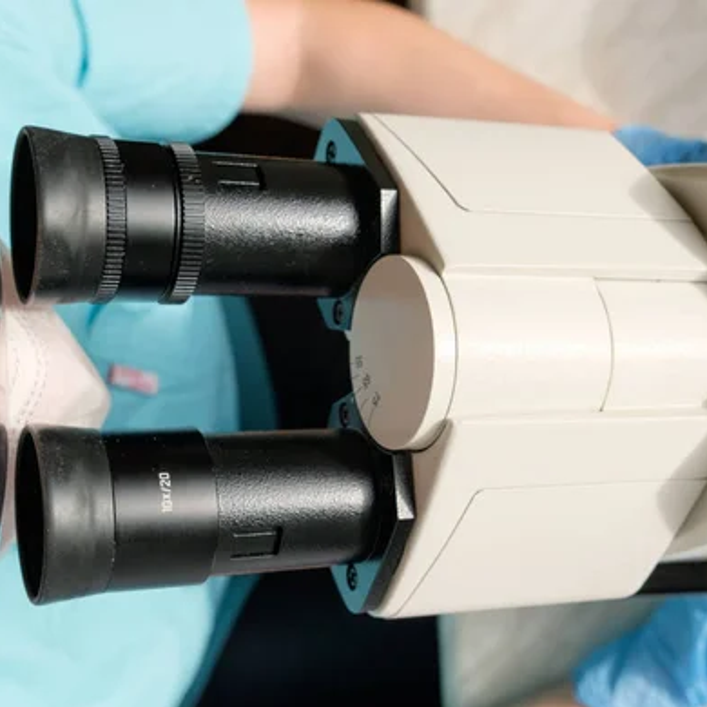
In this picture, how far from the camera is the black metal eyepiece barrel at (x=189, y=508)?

around 352 mm

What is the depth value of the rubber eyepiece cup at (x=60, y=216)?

around 340 mm

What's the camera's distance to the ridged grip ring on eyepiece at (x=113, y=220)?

around 349 mm

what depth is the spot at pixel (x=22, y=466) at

around 349 mm

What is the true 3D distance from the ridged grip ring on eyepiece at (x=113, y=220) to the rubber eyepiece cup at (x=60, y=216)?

around 14 mm

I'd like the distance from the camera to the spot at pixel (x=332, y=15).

around 521 mm

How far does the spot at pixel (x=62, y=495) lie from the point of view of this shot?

around 336 mm

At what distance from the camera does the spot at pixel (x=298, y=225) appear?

around 372 mm

